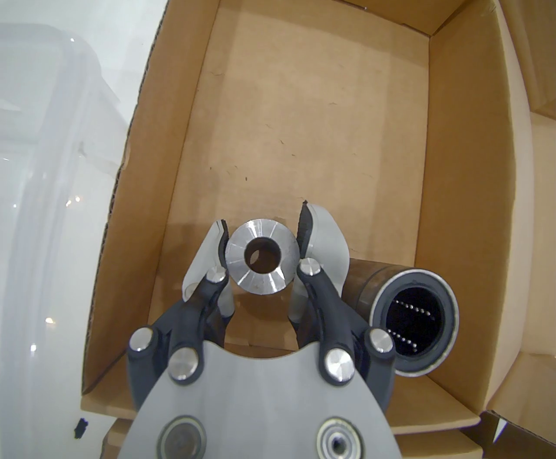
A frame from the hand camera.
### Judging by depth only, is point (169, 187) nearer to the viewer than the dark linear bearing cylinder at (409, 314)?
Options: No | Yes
No

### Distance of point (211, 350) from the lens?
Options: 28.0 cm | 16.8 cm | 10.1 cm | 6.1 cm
6.1 cm

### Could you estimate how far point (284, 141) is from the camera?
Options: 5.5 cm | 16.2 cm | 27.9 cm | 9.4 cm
16.2 cm

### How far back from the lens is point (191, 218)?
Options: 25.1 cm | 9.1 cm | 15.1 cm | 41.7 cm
15.1 cm

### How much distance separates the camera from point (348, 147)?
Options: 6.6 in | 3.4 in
6.6 in

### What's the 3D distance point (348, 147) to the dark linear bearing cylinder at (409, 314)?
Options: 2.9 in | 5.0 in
5.0 in

